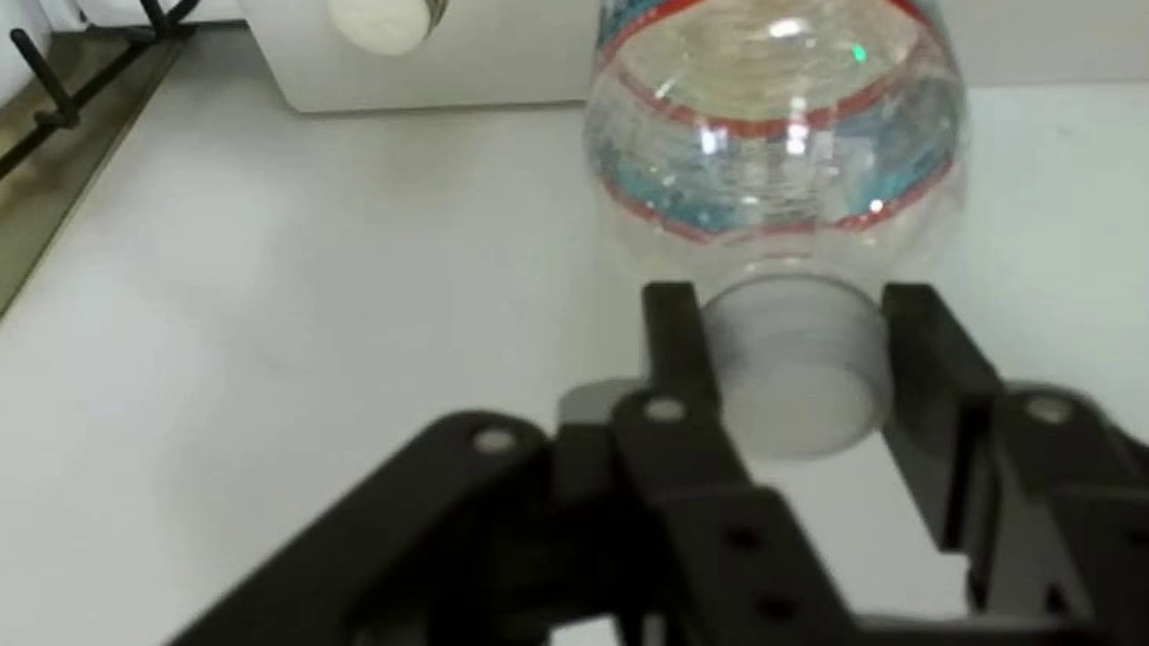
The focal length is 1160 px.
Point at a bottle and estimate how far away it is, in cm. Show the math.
Location: (779, 89)
Edge pixels: (597, 52), (959, 74)
Size in the image = sqrt((959 - 597)^2 + (74 - 52)^2) = 363 px
True size ≈ 5.9 cm
Depth = focal length * true size / size in the image = 1160 * 5.9 / 363 = 18.9 cm
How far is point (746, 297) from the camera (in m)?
0.17
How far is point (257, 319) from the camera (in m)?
0.50
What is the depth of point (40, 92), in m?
0.60
